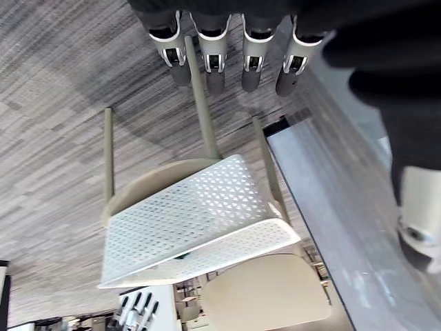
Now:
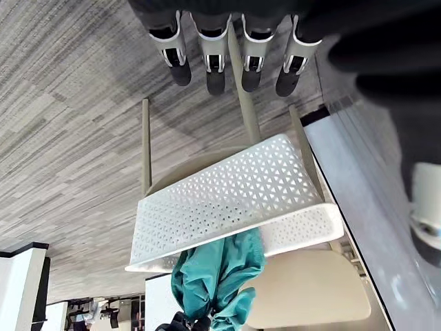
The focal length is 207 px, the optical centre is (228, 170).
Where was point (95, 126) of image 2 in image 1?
[55, 135]
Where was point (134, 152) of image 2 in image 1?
[100, 161]
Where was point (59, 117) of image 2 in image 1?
[14, 126]
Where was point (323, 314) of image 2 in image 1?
[285, 318]
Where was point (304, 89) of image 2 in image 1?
[266, 101]
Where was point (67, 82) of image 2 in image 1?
[22, 90]
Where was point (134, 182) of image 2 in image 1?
[100, 192]
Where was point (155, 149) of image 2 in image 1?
[122, 158]
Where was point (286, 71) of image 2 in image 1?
on the gripper
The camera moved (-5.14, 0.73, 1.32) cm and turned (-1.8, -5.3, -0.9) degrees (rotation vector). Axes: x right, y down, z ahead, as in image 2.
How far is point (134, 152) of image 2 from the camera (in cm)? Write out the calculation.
Match in image 1: (100, 161)
Lens distortion: small
Corrected for the turn = (100, 161) rotated by (1.8, 5.3, 0.9) degrees = (125, 153)
Parallax in x = 125 - 134 = -9 px, too small to triangulate
Estimated depth ≈ 91.6 cm
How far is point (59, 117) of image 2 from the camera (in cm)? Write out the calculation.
Match in image 1: (14, 126)
Lens distortion: small
Corrected for the turn = (14, 126) rotated by (1.8, 5.3, 0.9) degrees = (50, 120)
Parallax in x = 50 - 59 = -9 px, too small to triangulate
Estimated depth ≈ 71.6 cm
